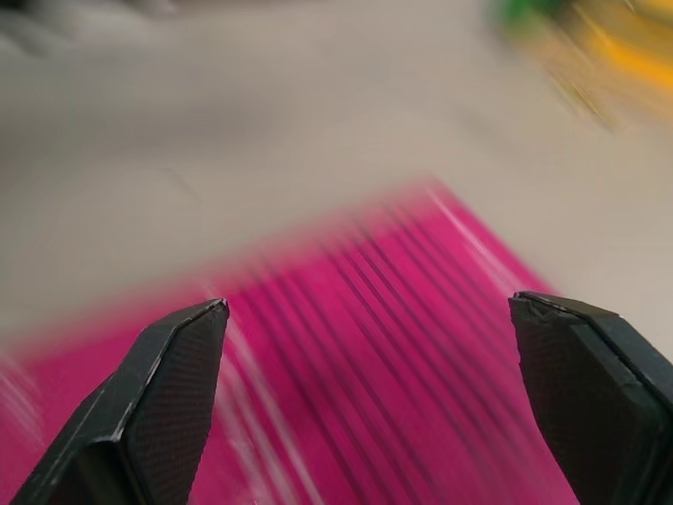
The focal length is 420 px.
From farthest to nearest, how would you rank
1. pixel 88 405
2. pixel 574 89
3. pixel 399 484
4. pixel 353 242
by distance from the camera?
pixel 574 89 → pixel 353 242 → pixel 399 484 → pixel 88 405

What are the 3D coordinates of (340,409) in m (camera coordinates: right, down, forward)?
(0.004, 0.062, 0.165)

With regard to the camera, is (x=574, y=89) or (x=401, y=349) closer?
(x=401, y=349)

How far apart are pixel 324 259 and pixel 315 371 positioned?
6.3 cm

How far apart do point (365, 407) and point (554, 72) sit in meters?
0.36

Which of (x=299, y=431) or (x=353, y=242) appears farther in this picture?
(x=353, y=242)

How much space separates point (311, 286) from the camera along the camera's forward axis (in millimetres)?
204

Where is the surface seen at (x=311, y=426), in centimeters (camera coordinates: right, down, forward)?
(-0.7, 6.7, 16.0)

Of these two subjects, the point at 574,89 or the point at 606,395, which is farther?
the point at 574,89

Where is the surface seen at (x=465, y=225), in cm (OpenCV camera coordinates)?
(8.0, -1.6, 24.6)

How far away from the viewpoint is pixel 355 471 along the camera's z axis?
0.492 feet

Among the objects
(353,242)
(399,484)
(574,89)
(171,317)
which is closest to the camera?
(171,317)

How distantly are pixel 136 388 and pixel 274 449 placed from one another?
105mm

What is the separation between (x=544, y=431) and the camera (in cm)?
8.6

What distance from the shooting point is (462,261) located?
0.747ft

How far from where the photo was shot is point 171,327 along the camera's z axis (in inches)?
3.02

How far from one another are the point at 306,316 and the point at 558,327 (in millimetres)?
127

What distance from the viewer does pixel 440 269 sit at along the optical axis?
0.22m

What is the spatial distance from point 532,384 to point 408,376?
91 millimetres

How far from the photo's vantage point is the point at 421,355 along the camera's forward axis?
0.19 m

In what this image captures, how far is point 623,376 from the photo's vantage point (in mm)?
64

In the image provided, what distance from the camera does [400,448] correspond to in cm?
15.6

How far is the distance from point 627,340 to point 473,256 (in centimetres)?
16.5
